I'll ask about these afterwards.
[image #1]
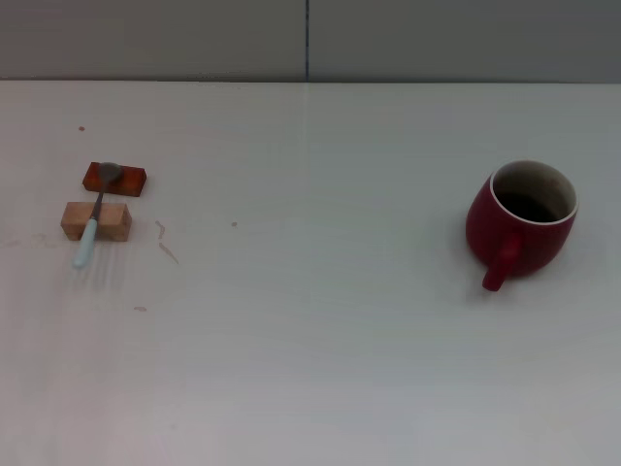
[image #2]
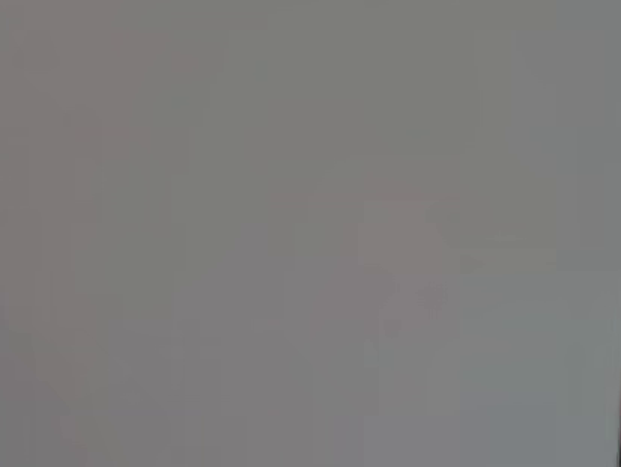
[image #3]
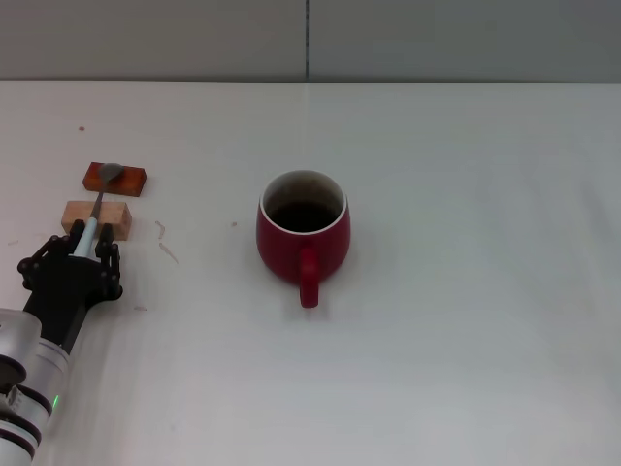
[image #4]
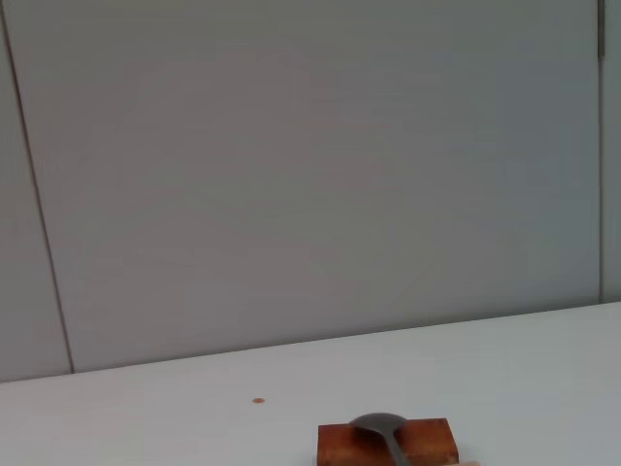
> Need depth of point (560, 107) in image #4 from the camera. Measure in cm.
42.4
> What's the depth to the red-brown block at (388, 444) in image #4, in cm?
25.2
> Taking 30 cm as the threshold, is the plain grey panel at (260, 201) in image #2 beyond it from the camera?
Yes
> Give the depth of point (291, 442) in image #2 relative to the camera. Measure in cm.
39.7
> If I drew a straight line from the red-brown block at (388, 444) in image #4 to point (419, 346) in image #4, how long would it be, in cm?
16.3
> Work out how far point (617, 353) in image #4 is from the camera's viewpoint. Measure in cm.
36.3
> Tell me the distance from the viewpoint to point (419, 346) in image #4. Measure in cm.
40.9
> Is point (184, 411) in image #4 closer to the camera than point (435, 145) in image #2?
Yes
